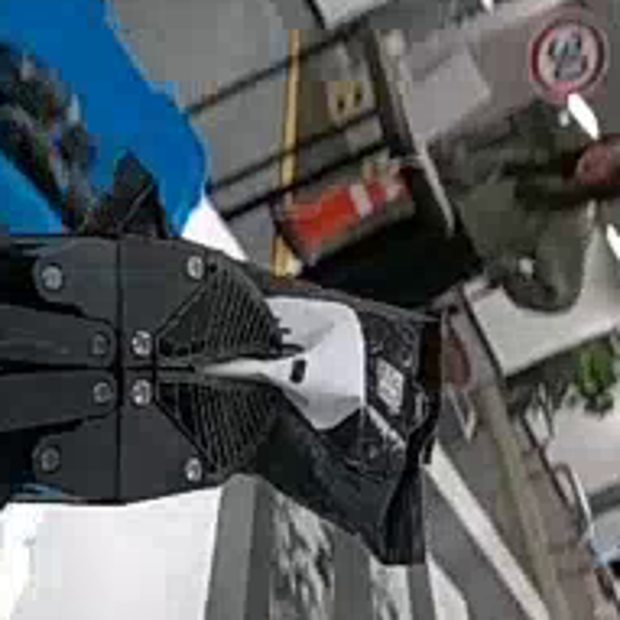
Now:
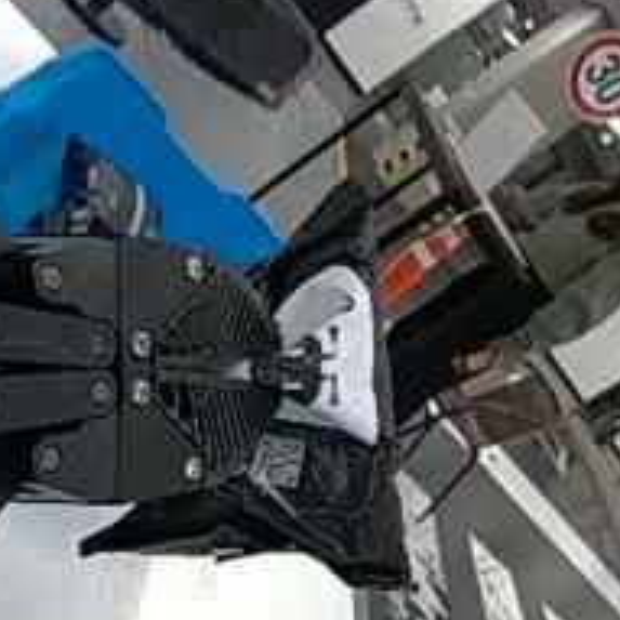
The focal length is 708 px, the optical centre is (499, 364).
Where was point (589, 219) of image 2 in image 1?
[516, 189]
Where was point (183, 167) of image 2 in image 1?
[113, 57]
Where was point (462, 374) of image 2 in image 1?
hidden
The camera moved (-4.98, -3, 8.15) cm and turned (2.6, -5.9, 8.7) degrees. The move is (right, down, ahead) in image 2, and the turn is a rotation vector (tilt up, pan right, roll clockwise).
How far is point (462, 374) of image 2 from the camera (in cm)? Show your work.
Same point in image 1: hidden, so can't triangulate
Depth by eye ≈ 210.4 cm
